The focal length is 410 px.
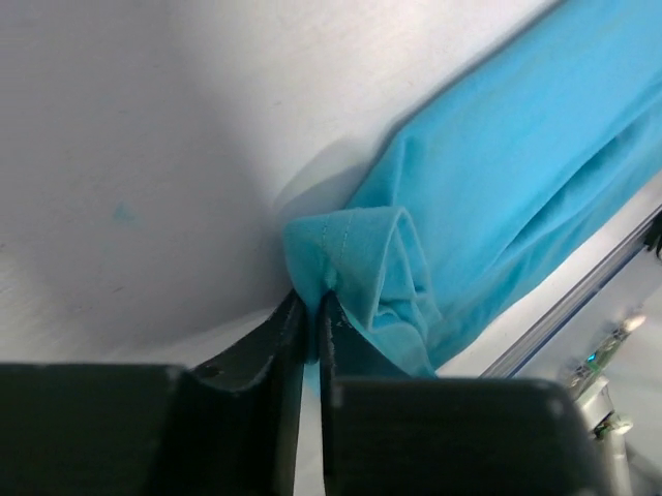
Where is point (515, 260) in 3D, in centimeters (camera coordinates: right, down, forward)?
(11.5, 0.6, 24.9)

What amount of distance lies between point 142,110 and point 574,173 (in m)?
0.225

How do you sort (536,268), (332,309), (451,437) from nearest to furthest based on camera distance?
(451,437)
(332,309)
(536,268)

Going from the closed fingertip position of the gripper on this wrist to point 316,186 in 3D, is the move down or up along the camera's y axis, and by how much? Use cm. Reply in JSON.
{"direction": "up", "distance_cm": 3.8}

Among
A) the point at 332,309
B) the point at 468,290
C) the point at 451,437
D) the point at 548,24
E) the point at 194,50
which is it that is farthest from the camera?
the point at 468,290

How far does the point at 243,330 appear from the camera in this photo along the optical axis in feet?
0.477

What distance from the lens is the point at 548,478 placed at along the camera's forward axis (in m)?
0.029

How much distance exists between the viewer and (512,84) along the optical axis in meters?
0.150

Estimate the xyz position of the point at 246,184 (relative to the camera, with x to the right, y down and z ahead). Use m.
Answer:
(-0.023, -0.018, 0.112)

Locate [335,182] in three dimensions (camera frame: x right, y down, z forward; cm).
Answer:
(0.2, -2.2, 13.1)

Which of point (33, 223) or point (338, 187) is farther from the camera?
point (338, 187)

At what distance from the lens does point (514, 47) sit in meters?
0.143

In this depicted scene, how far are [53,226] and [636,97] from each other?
0.907 feet

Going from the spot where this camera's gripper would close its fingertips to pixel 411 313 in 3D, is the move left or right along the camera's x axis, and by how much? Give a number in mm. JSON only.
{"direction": "right", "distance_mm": 43}

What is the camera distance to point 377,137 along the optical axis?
13.1 cm

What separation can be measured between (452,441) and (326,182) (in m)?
0.105

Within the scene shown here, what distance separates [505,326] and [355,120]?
285mm

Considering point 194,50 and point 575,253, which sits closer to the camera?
point 194,50

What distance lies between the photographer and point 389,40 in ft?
0.369

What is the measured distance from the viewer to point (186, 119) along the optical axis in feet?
0.301

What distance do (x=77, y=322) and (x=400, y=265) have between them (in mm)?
108

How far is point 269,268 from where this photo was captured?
13.5cm

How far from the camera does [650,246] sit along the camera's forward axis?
1.646 feet

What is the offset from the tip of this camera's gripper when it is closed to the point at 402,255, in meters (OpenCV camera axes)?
(0.034, -0.016, 0.008)

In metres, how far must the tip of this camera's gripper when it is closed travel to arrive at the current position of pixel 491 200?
0.100

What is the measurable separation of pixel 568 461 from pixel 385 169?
4.44 inches
